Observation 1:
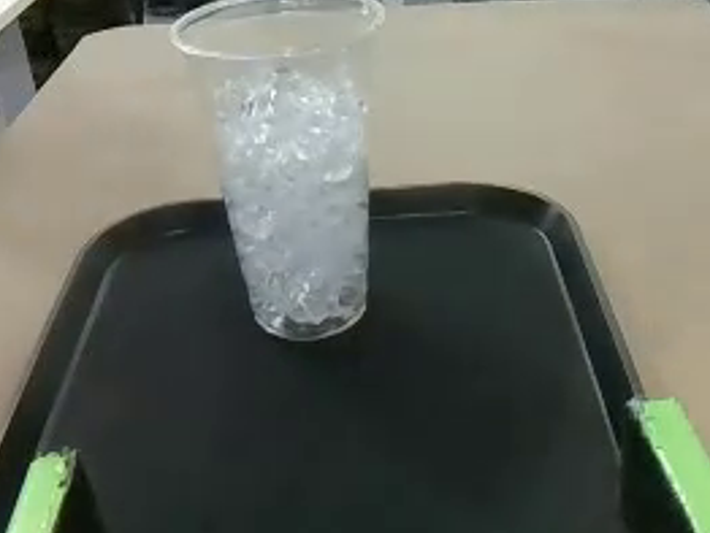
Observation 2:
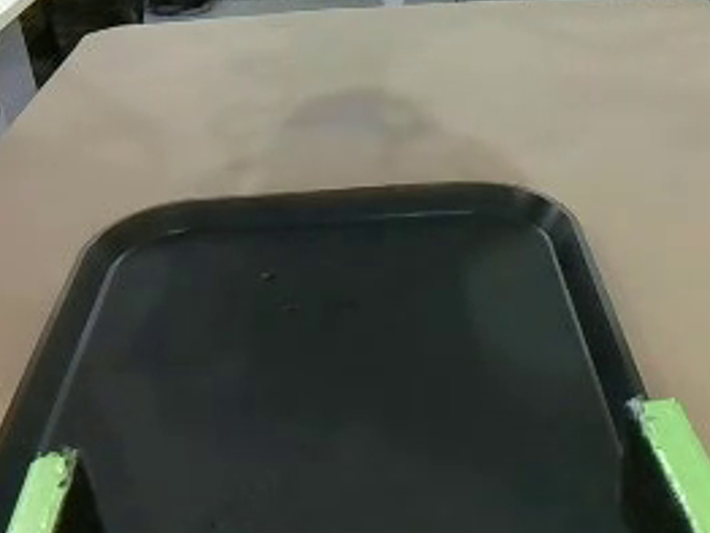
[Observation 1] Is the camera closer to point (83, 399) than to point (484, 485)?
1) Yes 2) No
2
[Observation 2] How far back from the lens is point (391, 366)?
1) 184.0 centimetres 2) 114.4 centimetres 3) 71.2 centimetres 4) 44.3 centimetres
4
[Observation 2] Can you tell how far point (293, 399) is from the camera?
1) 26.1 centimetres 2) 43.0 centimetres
2
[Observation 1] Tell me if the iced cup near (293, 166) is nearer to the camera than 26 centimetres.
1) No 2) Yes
1
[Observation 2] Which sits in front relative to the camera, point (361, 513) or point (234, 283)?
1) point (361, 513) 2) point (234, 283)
1
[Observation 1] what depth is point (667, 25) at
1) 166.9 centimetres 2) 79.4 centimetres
2
